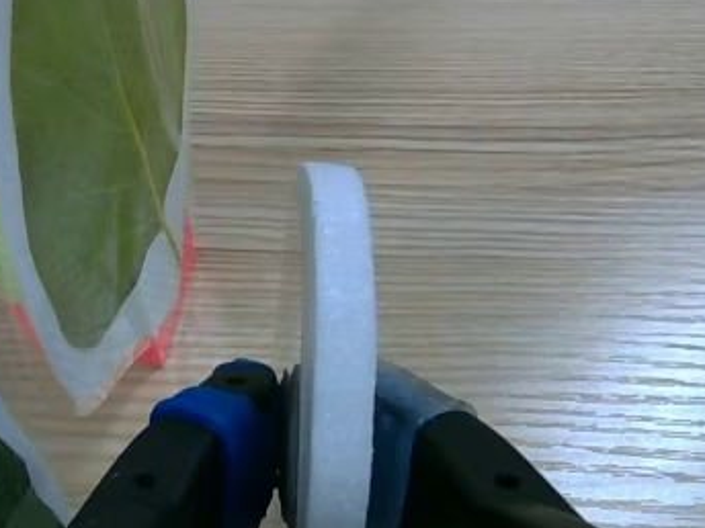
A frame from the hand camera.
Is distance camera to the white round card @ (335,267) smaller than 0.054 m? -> no
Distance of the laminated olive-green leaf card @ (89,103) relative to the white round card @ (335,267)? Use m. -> ~0.043 m
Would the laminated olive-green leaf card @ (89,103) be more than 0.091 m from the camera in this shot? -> yes
